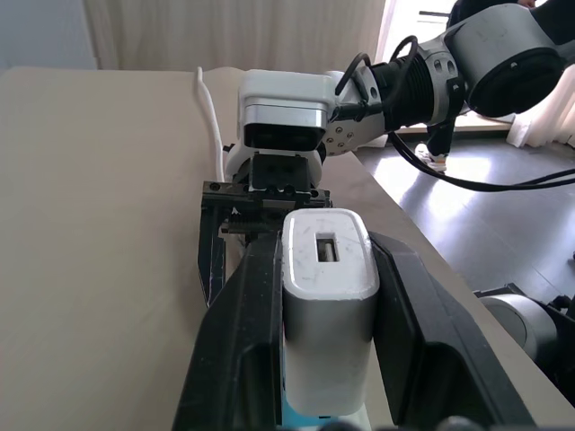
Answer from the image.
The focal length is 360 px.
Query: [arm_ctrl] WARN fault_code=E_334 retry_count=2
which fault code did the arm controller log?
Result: The logged fault code is E_334.
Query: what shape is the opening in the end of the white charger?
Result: Small rectangle
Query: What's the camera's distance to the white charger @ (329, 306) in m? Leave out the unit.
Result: 0.08
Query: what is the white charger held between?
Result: It's held between the two black gripper jaws.
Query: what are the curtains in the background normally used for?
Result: They're used to block light and give privacy at a window.
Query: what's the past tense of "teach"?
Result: The past tense of "teach" is "taught".
